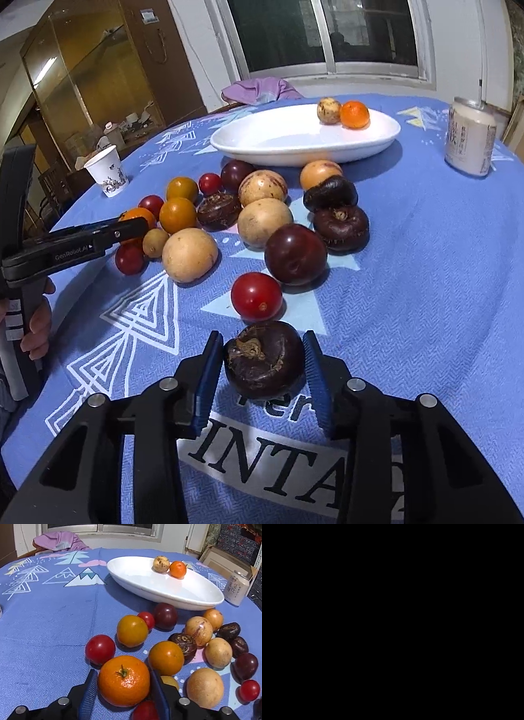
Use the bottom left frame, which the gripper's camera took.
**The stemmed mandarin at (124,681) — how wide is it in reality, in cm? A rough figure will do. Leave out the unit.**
4

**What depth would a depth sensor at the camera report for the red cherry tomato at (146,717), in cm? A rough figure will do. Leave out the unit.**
10

